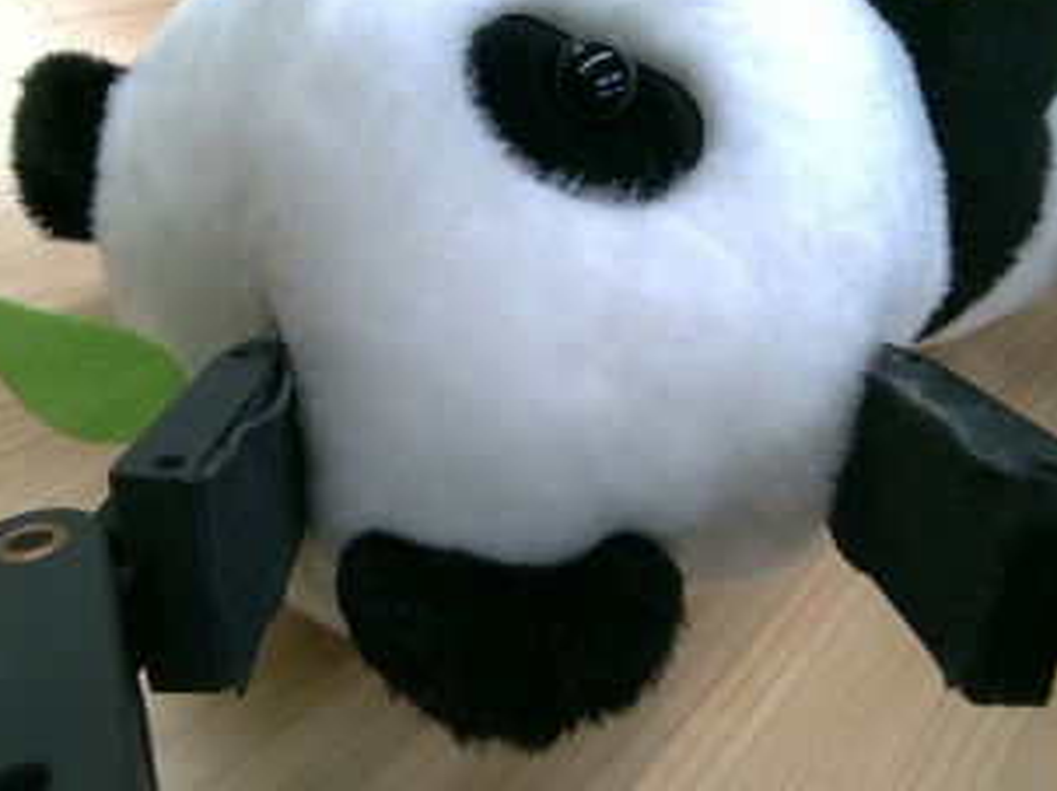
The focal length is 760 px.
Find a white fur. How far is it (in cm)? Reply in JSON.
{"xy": [582, 358], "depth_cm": 8.5}
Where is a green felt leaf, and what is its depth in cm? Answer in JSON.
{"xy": [92, 376], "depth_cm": 13.9}
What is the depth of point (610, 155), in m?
0.086
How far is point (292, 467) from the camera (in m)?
0.085
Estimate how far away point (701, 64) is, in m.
0.080
